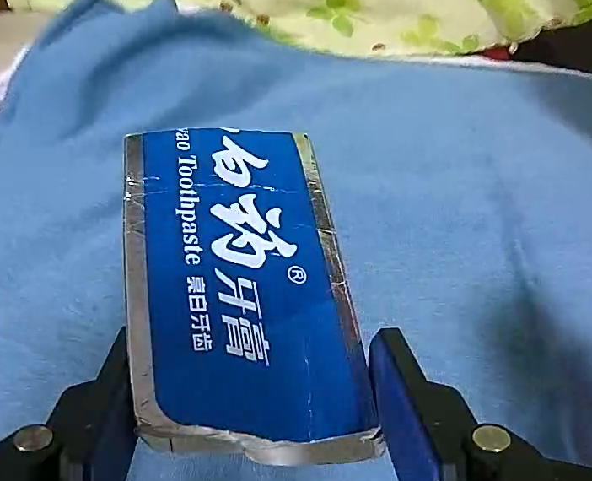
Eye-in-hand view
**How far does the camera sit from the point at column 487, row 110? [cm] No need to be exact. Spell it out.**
Fifty-two centimetres

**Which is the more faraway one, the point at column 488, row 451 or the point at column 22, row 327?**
The point at column 22, row 327

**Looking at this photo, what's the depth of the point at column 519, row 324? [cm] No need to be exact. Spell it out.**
Twenty-nine centimetres

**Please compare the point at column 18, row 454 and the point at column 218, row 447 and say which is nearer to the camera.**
The point at column 18, row 454

